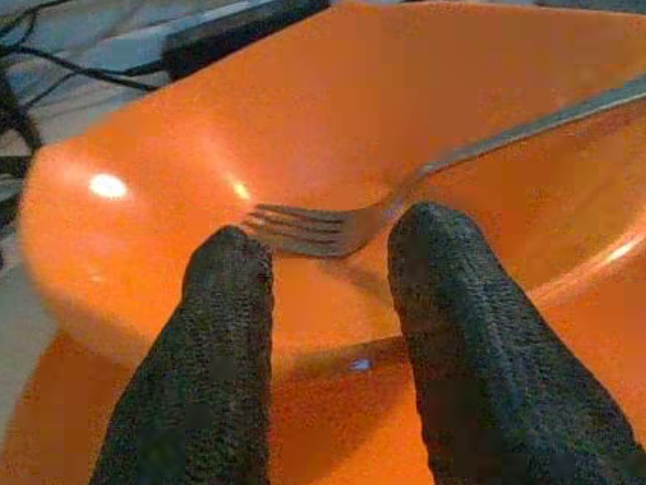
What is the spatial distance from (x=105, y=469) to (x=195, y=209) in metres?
0.18

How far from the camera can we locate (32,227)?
18.0 cm

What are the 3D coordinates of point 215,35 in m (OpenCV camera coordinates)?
(-0.079, -0.151, 0.440)

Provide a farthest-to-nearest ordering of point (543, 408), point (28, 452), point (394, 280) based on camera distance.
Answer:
point (28, 452) → point (394, 280) → point (543, 408)

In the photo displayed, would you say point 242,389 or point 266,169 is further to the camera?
point 266,169

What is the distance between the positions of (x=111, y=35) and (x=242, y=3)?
4.42 inches

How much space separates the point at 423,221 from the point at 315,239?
0.14 meters

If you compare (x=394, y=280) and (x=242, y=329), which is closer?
(x=242, y=329)

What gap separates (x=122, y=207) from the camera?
21.9 centimetres

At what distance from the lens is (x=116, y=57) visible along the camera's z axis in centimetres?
48.7

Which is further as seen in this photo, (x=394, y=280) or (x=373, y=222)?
(x=373, y=222)

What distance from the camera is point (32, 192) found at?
7.67 inches

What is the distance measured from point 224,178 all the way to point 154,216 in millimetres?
37

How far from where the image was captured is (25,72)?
0.48 m

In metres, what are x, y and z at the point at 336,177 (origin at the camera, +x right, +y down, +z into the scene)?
(0.005, -0.027, 0.254)

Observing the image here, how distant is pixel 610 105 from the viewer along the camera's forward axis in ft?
0.51

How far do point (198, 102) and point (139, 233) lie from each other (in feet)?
0.22

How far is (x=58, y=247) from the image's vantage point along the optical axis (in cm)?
18.0

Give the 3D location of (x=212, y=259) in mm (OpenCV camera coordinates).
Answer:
(-17, 2, 92)

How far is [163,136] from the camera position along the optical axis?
24.1 centimetres

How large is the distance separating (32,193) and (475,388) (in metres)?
0.17

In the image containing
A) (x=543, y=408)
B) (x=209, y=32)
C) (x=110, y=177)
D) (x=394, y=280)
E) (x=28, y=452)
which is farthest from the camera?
(x=209, y=32)

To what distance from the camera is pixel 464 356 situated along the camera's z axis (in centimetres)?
7.1
